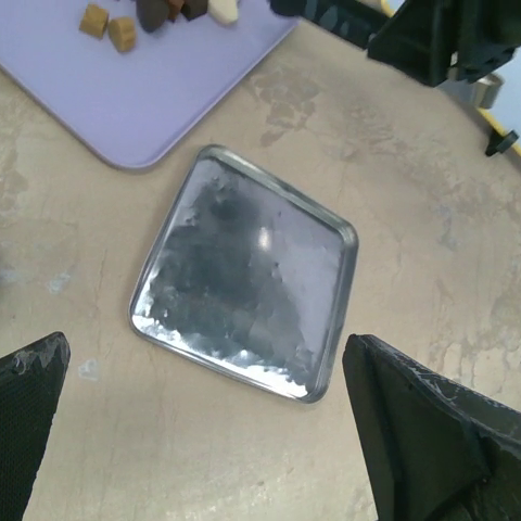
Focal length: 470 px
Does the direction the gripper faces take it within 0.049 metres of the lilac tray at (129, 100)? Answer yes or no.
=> no
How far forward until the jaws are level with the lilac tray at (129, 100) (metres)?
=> approx. 0.302 metres
